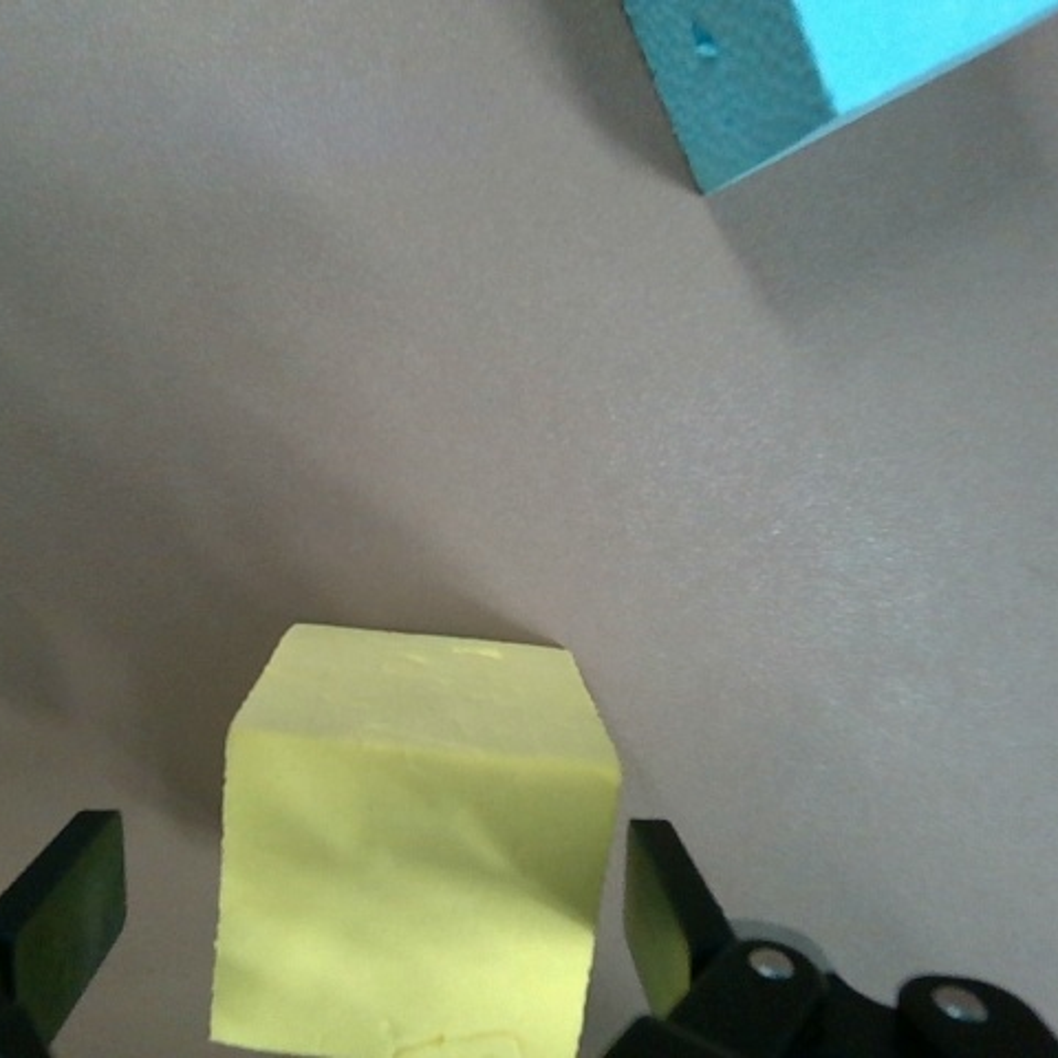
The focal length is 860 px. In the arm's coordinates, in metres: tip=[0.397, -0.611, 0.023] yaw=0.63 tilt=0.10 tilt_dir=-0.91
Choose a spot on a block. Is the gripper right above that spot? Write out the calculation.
Block: at (413, 862)
Where the gripper would land: (376, 861)
Offset right in the picture ~ 0.009 m
Offset up in the picture ~ 0.017 m
Picture right, in the arm's axes = (cos(yaw), sin(yaw)) = (cos(0.63), sin(0.63)) = (0.808, 0.589)
Picture up, in the arm's axes = (-sin(yaw), cos(yaw)) = (-0.589, 0.808)
Move = offset right * picture right + offset up * picture up = 0.009 * (0.808, 0.589) + 0.017 * (-0.589, 0.808) = (-0.003, 0.019) m
Target = tip + move = (0.397, -0.611) + (-0.003, 0.019) = (0.394, -0.592) m
Length of the move = sqrt((-0.003)**2 + 0.019**2) = 0.019 m
Lined up (within 0.02 m)? 0.019 < 0.02, so yes
